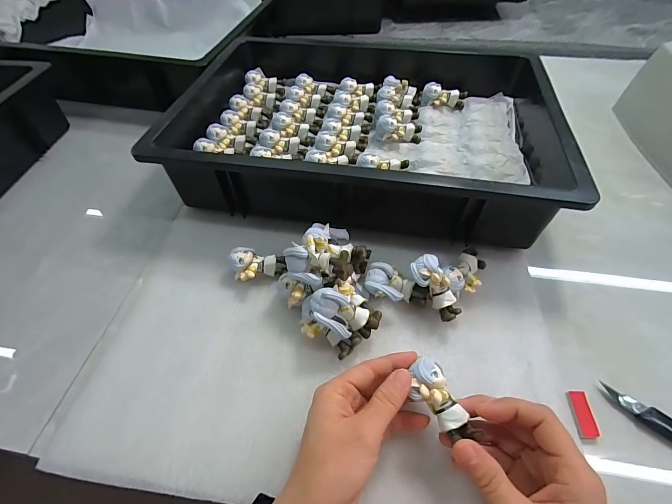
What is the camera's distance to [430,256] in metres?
0.31

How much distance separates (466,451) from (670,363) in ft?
0.75

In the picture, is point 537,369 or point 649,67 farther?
point 649,67

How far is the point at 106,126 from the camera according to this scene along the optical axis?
1.785 feet

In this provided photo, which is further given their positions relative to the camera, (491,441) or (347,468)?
(491,441)

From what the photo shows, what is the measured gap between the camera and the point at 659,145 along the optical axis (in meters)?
0.47

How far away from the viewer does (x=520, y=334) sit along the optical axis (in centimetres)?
31.5

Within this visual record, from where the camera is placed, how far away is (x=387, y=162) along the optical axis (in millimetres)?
392

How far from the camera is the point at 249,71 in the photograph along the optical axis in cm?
52.7

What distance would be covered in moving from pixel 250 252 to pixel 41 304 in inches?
8.87

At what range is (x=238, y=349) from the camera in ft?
1.03

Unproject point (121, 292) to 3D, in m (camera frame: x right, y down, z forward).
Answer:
(-0.225, 0.043, 0.353)

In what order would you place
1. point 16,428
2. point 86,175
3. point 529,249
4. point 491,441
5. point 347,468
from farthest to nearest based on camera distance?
point 86,175 → point 529,249 → point 16,428 → point 491,441 → point 347,468

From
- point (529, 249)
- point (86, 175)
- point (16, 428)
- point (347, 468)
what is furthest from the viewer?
point (86, 175)

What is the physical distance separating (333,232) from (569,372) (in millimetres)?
247

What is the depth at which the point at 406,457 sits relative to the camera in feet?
0.83

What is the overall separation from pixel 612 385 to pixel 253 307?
0.33 m

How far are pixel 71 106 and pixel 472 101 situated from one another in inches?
24.67

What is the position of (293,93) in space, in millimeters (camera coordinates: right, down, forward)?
(-62, -230, 490)

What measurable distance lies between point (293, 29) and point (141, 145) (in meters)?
0.53

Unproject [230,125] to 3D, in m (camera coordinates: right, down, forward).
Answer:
(-0.139, -0.167, 0.445)

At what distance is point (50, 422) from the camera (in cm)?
28.0

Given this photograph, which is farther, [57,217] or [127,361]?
[57,217]
